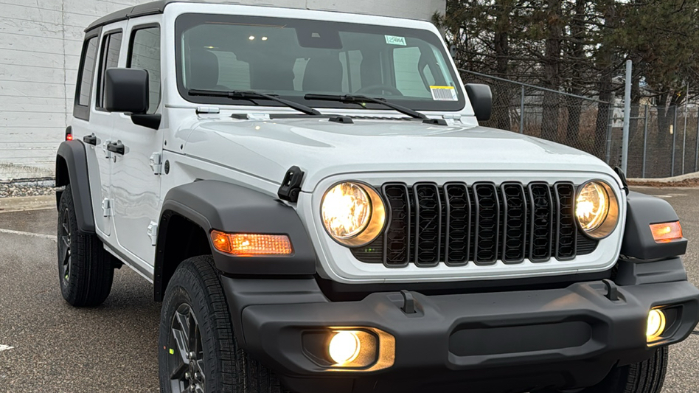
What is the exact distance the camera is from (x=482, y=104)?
457 cm

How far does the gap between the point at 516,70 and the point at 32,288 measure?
15.7 meters

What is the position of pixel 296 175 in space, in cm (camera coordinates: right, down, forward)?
(-18, -7, 290)

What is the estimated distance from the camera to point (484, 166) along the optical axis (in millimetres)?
3017

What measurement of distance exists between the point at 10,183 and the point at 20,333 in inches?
329

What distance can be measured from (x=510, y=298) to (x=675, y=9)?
54.1 feet

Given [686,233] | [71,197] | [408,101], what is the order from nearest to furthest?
1. [408,101]
2. [71,197]
3. [686,233]

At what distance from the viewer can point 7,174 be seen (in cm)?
1291

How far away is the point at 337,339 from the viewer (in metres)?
2.68

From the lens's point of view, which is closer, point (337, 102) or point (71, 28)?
point (337, 102)

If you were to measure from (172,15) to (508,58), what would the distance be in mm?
16504

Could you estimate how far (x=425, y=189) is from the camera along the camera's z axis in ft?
9.63

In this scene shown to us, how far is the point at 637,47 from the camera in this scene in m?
18.3

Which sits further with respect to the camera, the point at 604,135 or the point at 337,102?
the point at 604,135

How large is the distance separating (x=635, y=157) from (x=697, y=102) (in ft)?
19.0

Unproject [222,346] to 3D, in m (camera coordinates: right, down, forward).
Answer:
(-0.43, 0.51, 2.87)

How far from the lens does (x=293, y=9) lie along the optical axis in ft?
14.9

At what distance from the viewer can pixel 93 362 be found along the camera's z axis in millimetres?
4696

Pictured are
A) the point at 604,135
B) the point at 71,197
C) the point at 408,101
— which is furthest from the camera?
the point at 604,135

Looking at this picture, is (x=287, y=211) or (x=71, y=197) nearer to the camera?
(x=287, y=211)

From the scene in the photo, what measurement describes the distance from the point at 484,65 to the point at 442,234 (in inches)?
705

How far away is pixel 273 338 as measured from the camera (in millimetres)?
2642

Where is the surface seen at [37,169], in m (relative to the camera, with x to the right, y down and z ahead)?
(-4.86, -0.41, 13.34)
